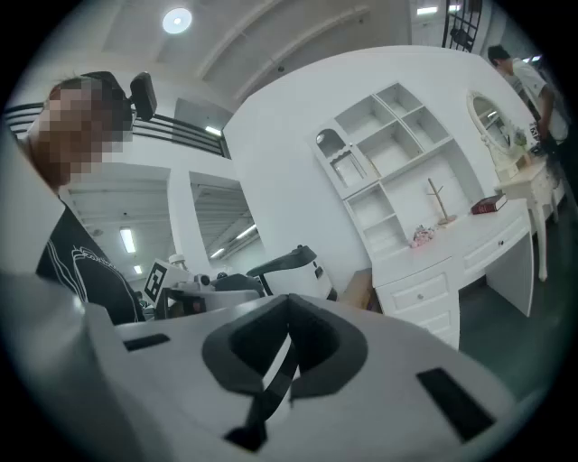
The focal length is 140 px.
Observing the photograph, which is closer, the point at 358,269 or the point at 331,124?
the point at 331,124

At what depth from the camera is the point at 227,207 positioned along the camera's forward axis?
2.978 m

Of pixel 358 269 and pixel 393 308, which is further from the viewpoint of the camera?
pixel 358 269

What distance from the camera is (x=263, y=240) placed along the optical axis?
178.0 centimetres

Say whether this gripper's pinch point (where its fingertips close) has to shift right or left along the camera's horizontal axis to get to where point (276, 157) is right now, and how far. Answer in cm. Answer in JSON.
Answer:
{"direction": "left", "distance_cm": 13.9}

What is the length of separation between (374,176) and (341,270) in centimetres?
86.4

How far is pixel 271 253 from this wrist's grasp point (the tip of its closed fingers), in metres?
1.646

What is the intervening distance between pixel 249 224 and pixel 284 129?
327.4cm

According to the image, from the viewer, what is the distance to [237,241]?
16.135 feet

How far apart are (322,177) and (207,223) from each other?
3.243m

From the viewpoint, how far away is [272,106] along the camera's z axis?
1.489 meters

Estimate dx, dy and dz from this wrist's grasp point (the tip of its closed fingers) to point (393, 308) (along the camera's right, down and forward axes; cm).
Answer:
(51.3, 32.6, 40.5)

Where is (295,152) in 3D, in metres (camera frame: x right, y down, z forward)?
(0.075, -0.851, 1.383)

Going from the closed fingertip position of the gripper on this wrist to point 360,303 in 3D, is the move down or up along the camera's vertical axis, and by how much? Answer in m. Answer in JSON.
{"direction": "down", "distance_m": 0.329}

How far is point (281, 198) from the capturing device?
5.080 feet

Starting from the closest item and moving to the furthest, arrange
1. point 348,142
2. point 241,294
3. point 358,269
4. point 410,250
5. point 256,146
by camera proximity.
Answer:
1. point 241,294
2. point 410,250
3. point 348,142
4. point 358,269
5. point 256,146

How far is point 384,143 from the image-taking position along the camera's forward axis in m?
0.923

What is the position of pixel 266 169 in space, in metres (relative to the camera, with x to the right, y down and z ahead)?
(-0.279, -0.774, 1.631)

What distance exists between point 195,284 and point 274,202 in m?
1.492

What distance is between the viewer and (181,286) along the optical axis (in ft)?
0.487

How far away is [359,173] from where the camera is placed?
89.4 centimetres

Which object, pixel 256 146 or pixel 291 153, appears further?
pixel 256 146

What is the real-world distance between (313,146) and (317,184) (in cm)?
37.1

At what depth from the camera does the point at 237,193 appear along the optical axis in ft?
8.670

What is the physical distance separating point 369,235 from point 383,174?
1.747 ft

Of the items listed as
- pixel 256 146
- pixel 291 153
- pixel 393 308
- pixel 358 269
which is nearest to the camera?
pixel 393 308

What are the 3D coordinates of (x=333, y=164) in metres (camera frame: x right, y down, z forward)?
(0.350, -0.513, 0.978)
